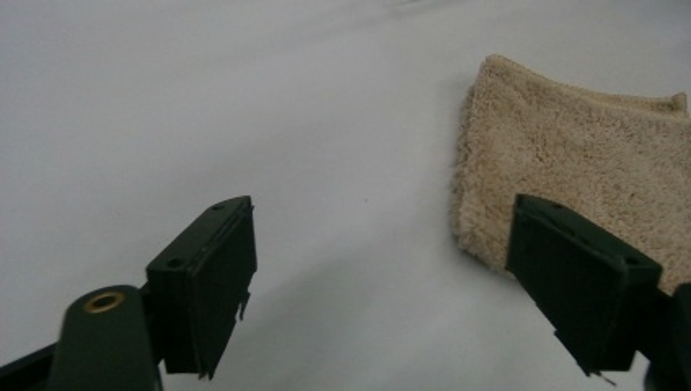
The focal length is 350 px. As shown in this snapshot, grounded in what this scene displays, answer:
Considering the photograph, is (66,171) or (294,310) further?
(66,171)

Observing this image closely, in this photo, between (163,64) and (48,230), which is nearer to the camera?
(48,230)

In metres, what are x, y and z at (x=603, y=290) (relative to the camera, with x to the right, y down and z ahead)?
(0.050, 0.019, 0.068)

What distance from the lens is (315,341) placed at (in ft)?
0.41

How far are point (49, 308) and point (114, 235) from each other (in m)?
0.03

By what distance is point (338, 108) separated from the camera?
193 millimetres

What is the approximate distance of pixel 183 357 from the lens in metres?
0.06

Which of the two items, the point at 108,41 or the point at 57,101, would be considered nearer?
the point at 57,101

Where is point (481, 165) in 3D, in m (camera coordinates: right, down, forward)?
(0.061, -0.013, 0.156)

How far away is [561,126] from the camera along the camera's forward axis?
182 mm

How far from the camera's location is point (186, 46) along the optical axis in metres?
0.21

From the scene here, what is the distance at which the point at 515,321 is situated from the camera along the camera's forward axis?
136 millimetres

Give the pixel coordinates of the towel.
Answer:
(571, 153)

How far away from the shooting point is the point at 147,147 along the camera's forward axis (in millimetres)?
163

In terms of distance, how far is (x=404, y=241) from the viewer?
151 mm

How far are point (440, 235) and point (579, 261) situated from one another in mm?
82

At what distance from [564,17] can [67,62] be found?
1.155 ft

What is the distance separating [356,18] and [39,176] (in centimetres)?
20.5
